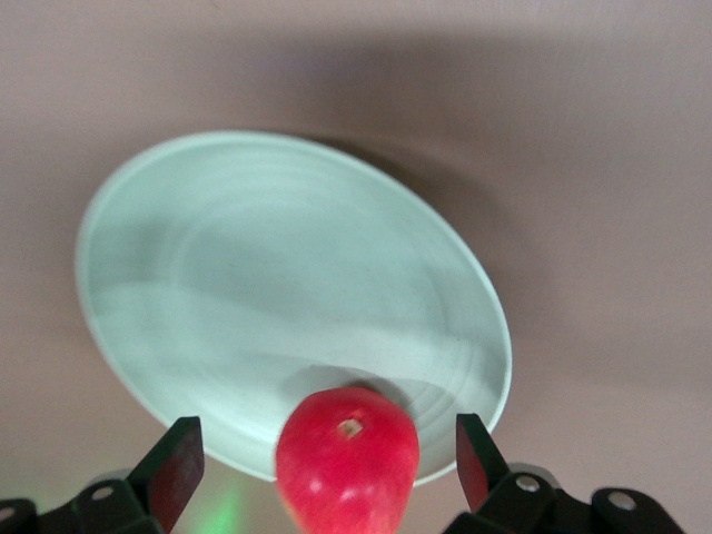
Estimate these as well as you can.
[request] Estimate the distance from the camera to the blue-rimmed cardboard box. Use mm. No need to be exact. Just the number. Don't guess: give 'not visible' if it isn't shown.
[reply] not visible
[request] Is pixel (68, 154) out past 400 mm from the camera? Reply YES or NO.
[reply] NO.
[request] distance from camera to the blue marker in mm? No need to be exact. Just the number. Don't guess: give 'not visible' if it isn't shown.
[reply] not visible
